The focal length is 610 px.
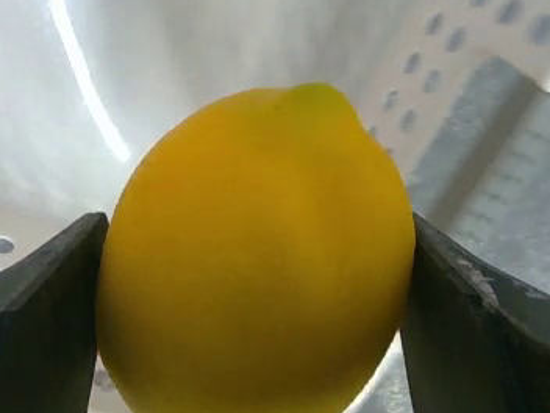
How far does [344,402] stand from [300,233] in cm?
3.6

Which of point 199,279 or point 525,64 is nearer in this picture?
point 199,279

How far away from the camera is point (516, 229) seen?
27.7 centimetres

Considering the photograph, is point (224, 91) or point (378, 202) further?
point (224, 91)

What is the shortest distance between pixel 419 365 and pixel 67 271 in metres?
0.067

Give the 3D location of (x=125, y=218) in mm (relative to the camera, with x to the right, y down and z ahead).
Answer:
(-28, 2, 115)

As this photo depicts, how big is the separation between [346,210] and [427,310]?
24 mm

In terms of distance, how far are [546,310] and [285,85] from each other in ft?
0.497

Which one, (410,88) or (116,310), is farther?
(410,88)

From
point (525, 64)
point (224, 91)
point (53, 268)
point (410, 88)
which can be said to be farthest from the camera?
point (224, 91)

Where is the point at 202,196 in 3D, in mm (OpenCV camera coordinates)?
(-13, -2, 107)

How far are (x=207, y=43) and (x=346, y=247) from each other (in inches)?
5.02

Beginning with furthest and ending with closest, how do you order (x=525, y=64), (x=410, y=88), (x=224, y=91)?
(x=224, y=91), (x=410, y=88), (x=525, y=64)

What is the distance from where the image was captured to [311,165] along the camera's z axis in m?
0.107

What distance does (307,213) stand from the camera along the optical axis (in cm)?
10.4

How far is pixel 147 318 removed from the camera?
4.29 inches

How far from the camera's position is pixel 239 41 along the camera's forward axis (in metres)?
0.212

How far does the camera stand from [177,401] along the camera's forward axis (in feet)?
0.367

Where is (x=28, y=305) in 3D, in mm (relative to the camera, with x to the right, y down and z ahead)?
(-36, 15, 91)

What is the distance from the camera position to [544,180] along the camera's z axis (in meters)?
0.264

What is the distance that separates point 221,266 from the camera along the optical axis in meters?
0.104

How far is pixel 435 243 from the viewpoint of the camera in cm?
11.8
